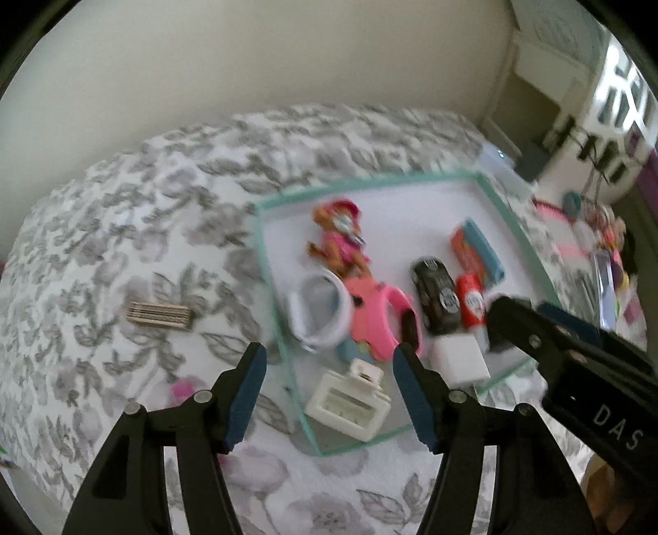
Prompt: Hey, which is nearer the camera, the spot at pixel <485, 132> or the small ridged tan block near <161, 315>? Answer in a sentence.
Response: When the spot at pixel <485, 132> and the small ridged tan block near <161, 315> are compared by distance to the camera, the closer is the small ridged tan block near <161, 315>.

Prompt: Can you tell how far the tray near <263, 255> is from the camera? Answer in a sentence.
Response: The tray near <263, 255> appears at a camera distance of 0.212 metres.

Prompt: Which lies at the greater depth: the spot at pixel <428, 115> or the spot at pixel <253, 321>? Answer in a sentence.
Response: Ranking the spot at pixel <428, 115> and the spot at pixel <253, 321> by depth, the farther comes out as the spot at pixel <428, 115>.

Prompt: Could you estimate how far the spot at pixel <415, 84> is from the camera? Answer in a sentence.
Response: The spot at pixel <415, 84> lies at roughly 0.388 metres from the camera.

